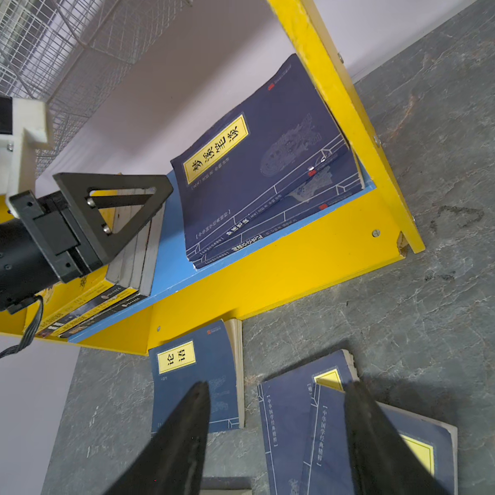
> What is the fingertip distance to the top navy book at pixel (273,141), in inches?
8.3
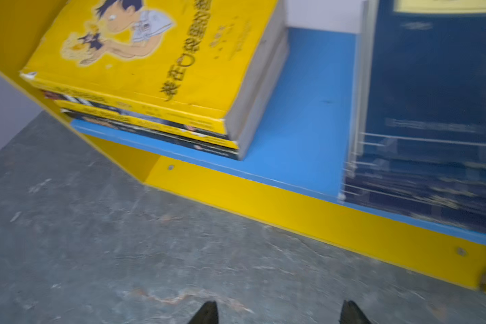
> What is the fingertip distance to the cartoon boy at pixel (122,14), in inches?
10.7
